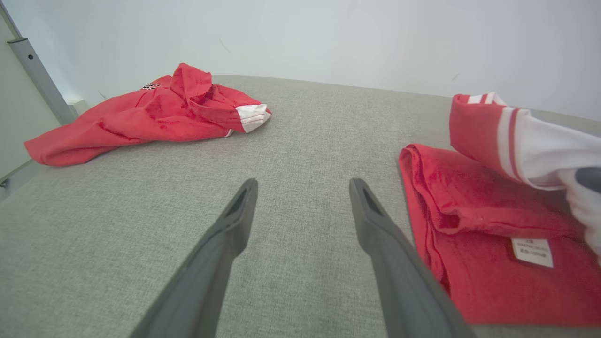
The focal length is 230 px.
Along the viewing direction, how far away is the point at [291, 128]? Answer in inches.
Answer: approximately 10.7 inches
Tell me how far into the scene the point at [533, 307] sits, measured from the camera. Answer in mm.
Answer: approximately 132 millimeters
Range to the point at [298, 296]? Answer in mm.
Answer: approximately 146 millimeters
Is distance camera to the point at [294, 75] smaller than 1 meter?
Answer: yep
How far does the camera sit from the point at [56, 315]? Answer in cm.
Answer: approximately 13.3 centimeters
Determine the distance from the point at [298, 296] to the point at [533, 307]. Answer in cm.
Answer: approximately 14.7 centimeters
